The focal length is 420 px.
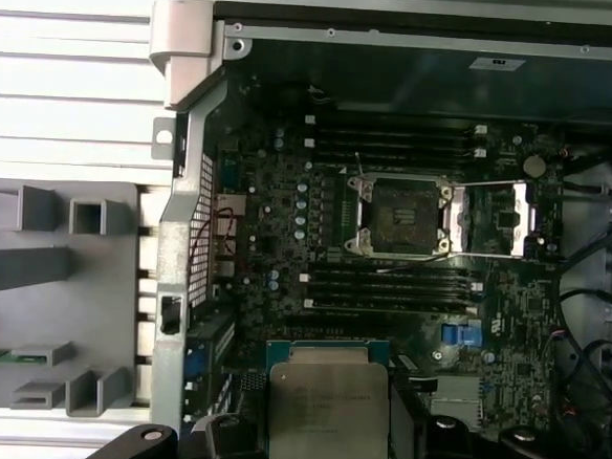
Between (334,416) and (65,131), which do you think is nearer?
(334,416)

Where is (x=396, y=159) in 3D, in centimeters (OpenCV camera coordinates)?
(8.0, -6.2, 36.9)

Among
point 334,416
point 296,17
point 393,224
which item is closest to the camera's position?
point 334,416

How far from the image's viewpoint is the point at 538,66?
25.5 centimetres

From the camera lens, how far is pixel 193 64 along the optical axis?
0.221 m

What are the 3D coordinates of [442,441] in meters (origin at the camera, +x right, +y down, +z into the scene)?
(0.034, 0.053, 0.103)

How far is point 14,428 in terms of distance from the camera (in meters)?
0.377

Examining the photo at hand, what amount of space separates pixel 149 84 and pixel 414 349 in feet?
1.133

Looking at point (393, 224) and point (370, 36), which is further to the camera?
point (393, 224)

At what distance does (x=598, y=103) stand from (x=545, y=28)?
0.138m

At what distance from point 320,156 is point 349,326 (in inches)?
5.96

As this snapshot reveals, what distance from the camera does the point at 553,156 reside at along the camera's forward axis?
0.373 meters

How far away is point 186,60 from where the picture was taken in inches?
8.68

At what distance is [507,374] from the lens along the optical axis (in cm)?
37.0

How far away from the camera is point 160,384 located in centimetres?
21.5

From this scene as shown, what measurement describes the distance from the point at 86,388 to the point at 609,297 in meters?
0.475

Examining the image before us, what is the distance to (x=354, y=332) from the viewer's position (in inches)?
14.43

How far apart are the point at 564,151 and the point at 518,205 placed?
0.088 m

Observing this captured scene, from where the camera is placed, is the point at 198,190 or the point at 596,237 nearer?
the point at 198,190

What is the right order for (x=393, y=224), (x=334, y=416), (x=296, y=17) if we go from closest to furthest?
(x=334, y=416) < (x=296, y=17) < (x=393, y=224)

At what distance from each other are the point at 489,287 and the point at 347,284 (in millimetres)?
128

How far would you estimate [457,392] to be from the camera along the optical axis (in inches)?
14.38

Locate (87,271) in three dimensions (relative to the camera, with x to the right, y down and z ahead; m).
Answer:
(-0.201, 0.039, 0.378)
